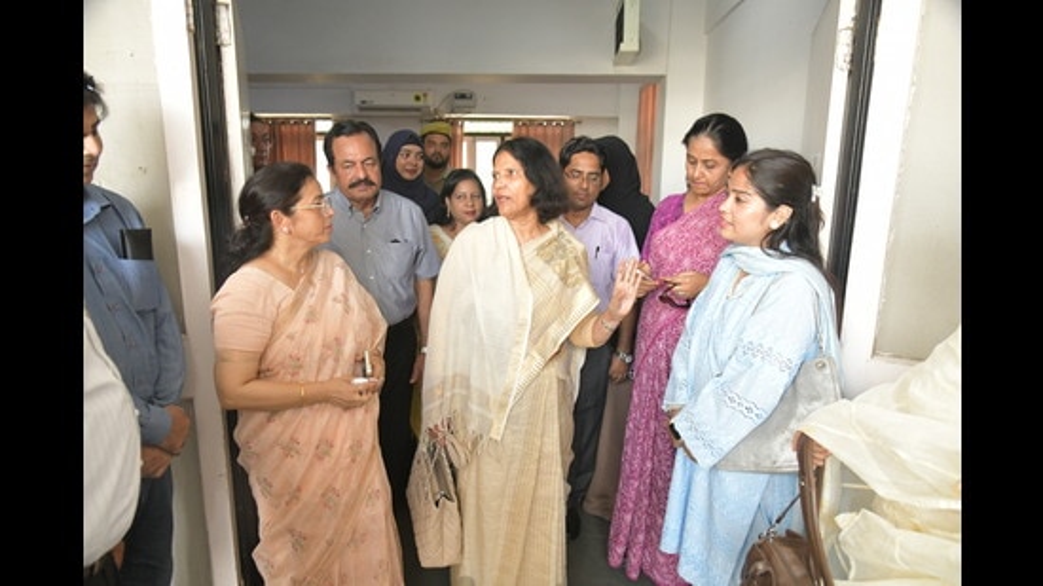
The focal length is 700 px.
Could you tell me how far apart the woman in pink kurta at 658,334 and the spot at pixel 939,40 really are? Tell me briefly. Estimated: 1.1 m.
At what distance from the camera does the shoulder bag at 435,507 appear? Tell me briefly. Its depth is about 2.1 m.
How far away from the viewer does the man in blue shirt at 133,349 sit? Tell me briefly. Estimated at 1.6 m.
